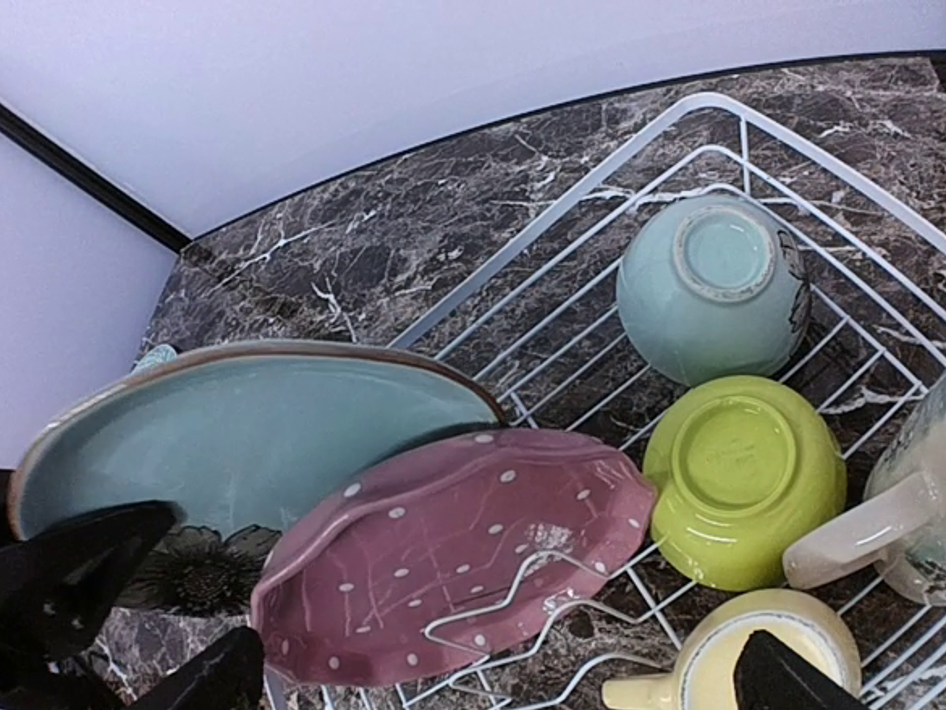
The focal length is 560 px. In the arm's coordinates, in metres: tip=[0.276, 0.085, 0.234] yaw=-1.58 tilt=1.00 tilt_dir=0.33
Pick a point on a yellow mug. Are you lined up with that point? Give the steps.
Yellow mug: at (696, 694)
Spot straight below the gripper: (691, 645)
Gap right in the image ≈ 0.021 m
Gap up in the image ≈ -0.015 m
Image right, in the arm's axes = (cos(yaw), sin(yaw)) = (cos(-1.58), sin(-1.58)) = (-0.009, -1.000)
Image up, in the arm's axes = (-sin(yaw), cos(yaw)) = (1.000, -0.009)
Move = gap right · image right + gap up · image up = 0.021 · (-0.009, -1.000) + (-0.015) · (1.000, -0.009) = (-0.015, -0.021) m
Goal = tip + move = (0.276, 0.085) + (-0.015, -0.021) = (0.261, 0.064) m
Length of the move = √((-0.015)² + (-0.021)²) = 0.026 m
Lined up (within 0.02 m)? 0.026 ≥ 0.02, so no
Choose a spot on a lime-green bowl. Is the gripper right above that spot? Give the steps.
Lime-green bowl: at (743, 460)
Spot straight below the gripper: (691, 645)
Gap right in the image ≈ 0.042 m
Gap up in the image ≈ 0.080 m
Image right, in the arm's axes = (cos(yaw), sin(yaw)) = (cos(-1.58), sin(-1.58)) = (-0.009, -1.000)
Image up, in the arm's axes = (-sin(yaw), cos(yaw)) = (1.000, -0.009)
Move = gap right · image right + gap up · image up = 0.042 · (-0.009, -1.000) + 0.080 · (1.000, -0.009) = (0.080, -0.043) m
Goal = tip + move = (0.276, 0.085) + (0.080, -0.043) = (0.356, 0.042) m
Length of the move = √(0.080² + (-0.043)²) = 0.091 m
Lined up (within 0.02 m)? 0.091 ≥ 0.02, so no
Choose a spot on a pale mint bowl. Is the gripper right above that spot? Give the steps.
Pale mint bowl: at (713, 287)
Spot straight below the gripper: (691, 645)
Gap right in the image ≈ 0.046 m
Gap up in the image ≈ 0.163 m
Image right, in the arm's axes = (cos(yaw), sin(yaw)) = (cos(-1.58), sin(-1.58)) = (-0.009, -1.000)
Image up, in the arm's axes = (-sin(yaw), cos(yaw)) = (1.000, -0.009)
Move = gap right · image right + gap up · image up = 0.046 · (-0.009, -1.000) + 0.163 · (1.000, -0.009) = (0.163, -0.047) m
Goal = tip + move = (0.276, 0.085) + (0.163, -0.047) = (0.439, 0.038) m
Length of the move = √(0.163² + (-0.047)²) = 0.170 m
Lined up (within 0.02 m)? 0.170 ≥ 0.02, so no
